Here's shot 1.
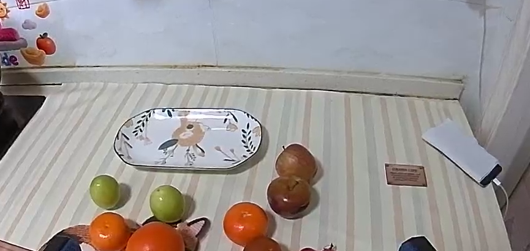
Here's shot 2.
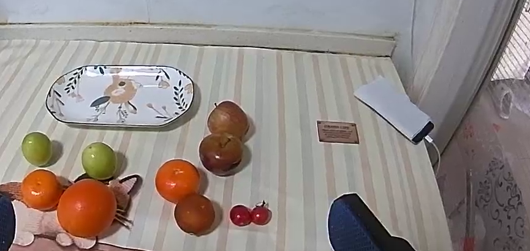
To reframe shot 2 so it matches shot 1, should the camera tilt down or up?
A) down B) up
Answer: B
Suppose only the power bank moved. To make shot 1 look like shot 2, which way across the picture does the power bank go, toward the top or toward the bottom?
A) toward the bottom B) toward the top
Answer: B
